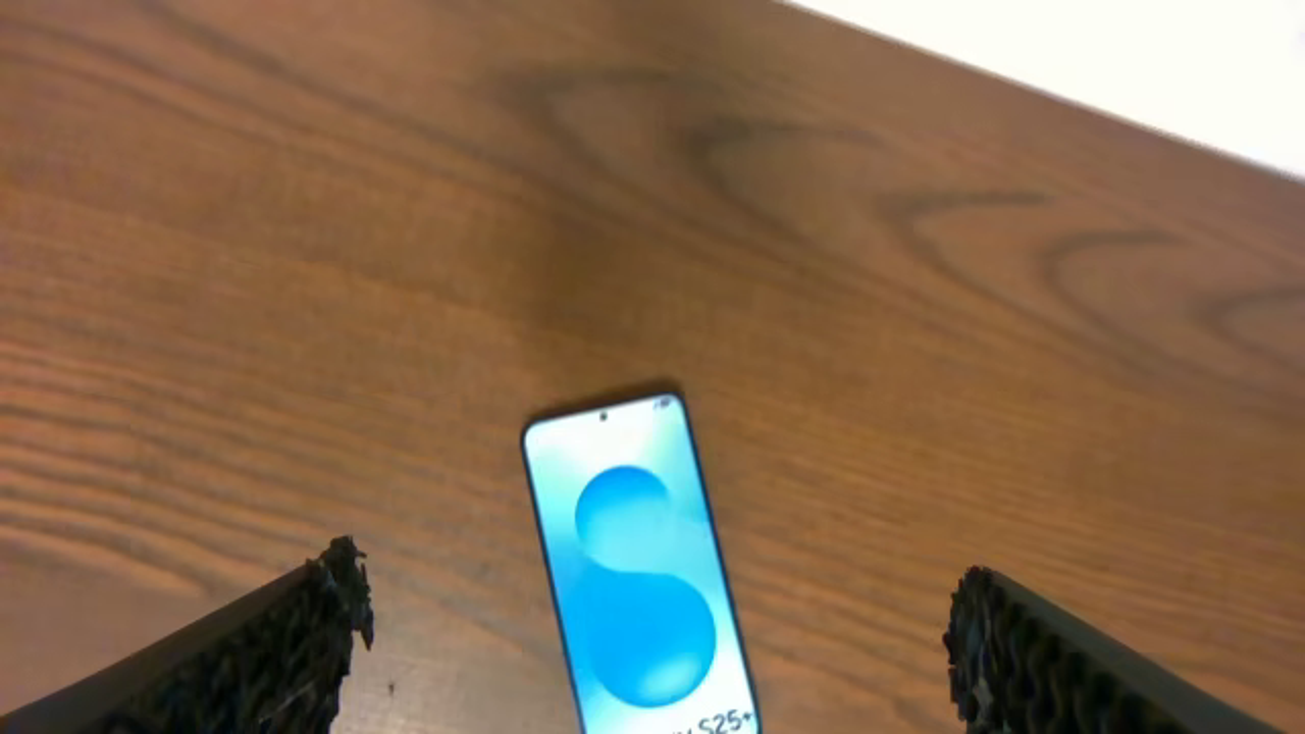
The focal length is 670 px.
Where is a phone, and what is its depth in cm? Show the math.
Pixel: (622, 510)
Endpoints: (554, 595), (719, 559)
Apparent size = √((719 - 554)² + (595 - 559)²) = 169 px
True size ≈ 7.3 cm
Distance from the camera = focal length × true size / apparent size = 670 × 7.3 / 169 = 28.9 cm
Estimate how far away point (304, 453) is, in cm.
27.6
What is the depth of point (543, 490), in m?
0.286
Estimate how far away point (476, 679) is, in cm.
27.5
